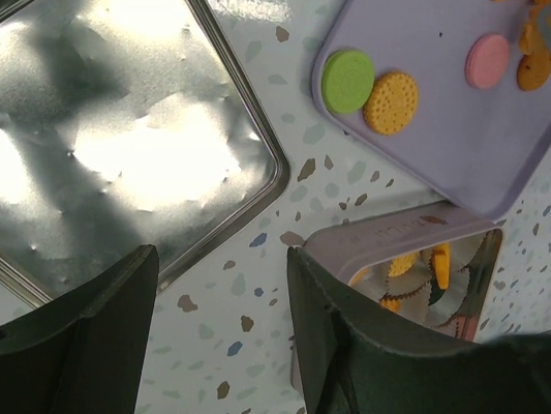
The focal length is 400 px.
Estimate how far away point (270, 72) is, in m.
0.266
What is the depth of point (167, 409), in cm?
33.6
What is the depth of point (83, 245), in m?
0.252
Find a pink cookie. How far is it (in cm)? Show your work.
Position in the image: (488, 58)
Edge pixels: (480, 88), (494, 34)
Size in pixels = √((494 - 480)² + (88 - 34)²) = 56 px
Physical size ≈ 4.4 cm
Depth = focal length × physical size / size in pixels = 400 × 4.4 / 56 = 31.4 cm
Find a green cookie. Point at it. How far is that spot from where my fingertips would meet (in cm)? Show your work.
Where the fingertips would meet: at (221, 253), depth ≈ 14.8 cm
Green cookie: at (347, 79), depth ≈ 27.9 cm
Forward = object depth - fingertip depth = 27.9 - 14.8 = 13.1 cm
Right of the fingertips ≈ 8.1 cm
Down from the fingertips ≈ -9.9 cm
Total distance = √(forward² + right² + down²) = √(13.1² + 8.1² + (-9.9)²) = 18.3 cm
